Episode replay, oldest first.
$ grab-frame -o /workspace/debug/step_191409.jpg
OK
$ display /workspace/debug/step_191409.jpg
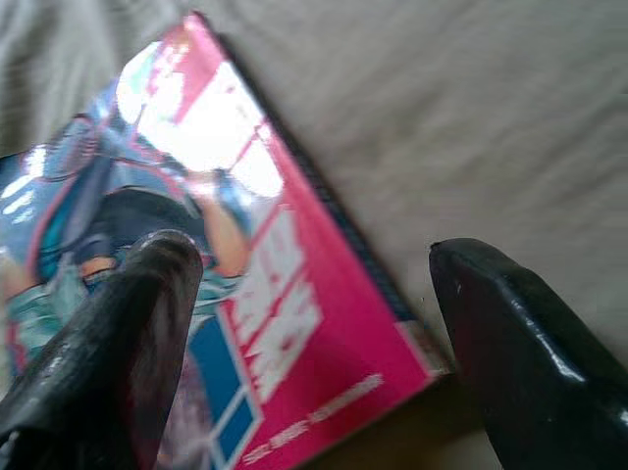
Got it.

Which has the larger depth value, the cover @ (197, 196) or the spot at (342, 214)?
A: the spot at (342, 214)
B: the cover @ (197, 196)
B: the cover @ (197, 196)
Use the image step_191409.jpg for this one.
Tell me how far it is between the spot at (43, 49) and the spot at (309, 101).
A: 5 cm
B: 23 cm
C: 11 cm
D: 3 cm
B: 23 cm
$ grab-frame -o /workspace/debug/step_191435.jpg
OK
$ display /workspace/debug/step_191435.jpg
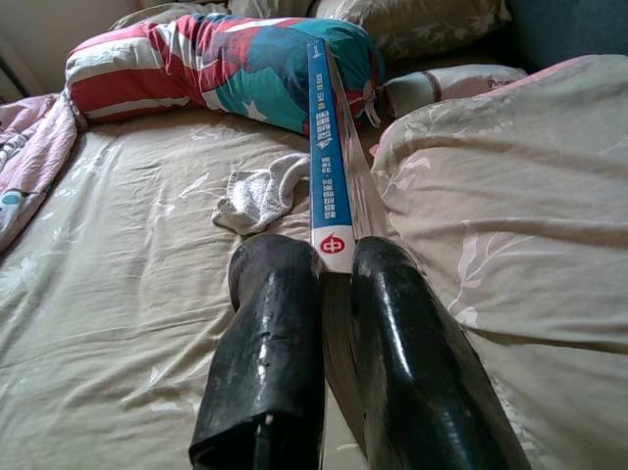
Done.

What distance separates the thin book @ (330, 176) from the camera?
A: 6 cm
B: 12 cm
B: 12 cm
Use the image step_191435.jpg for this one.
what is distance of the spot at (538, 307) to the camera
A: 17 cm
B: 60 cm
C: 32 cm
C: 32 cm
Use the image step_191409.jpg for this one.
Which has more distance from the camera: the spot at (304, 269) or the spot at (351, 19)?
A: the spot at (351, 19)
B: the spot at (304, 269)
A: the spot at (351, 19)
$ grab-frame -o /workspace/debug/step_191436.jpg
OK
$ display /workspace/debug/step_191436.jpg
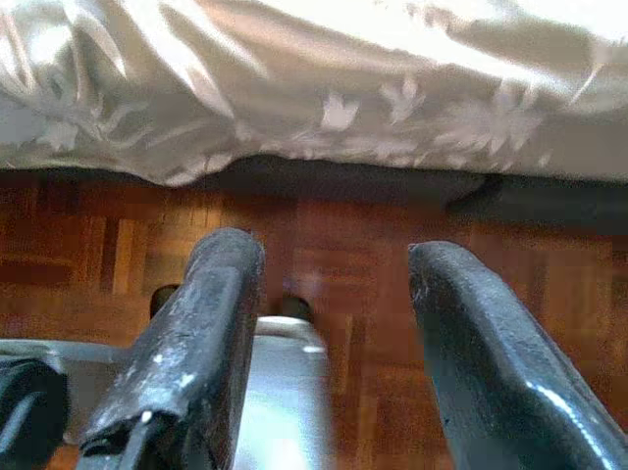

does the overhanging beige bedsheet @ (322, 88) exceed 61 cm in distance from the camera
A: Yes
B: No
B: No
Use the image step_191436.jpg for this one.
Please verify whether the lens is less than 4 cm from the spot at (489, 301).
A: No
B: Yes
A: No
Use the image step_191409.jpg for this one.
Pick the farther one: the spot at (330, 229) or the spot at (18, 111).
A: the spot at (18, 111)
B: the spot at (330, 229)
A: the spot at (18, 111)
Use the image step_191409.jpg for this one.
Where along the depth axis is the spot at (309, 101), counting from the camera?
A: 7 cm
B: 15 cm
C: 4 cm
B: 15 cm
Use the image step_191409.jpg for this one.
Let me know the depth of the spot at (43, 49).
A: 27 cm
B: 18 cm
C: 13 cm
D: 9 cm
A: 27 cm
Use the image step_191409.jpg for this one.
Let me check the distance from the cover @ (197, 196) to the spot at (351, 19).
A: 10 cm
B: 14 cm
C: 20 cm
A: 10 cm
